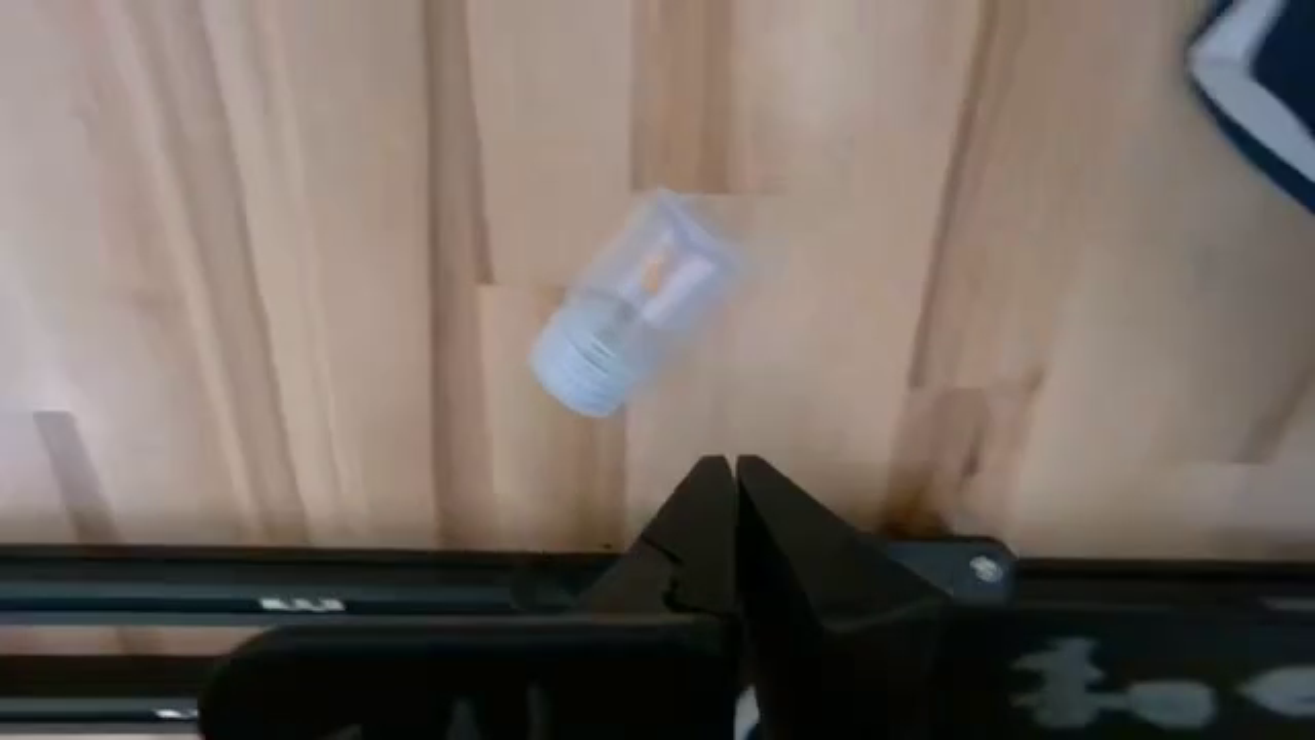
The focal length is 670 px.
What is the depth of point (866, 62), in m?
0.180
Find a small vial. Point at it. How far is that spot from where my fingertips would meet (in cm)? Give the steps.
Where the fingertips would meet: pixel (724, 492), depth ≈ 11.0 cm
Small vial: pixel (654, 280), depth ≈ 20.3 cm
Ahead = object depth - fingertip depth = 20.3 - 11.0 = 9.3 cm
Right of the fingertips ≈ -1.3 cm
Down from the fingertips ≈ -4.8 cm
Distance = √(ahead² + right² + down²) = √(9.3² + (-1.3)² + (-4.8)²) = 10.5 cm
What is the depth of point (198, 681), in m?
0.253
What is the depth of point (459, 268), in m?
0.202
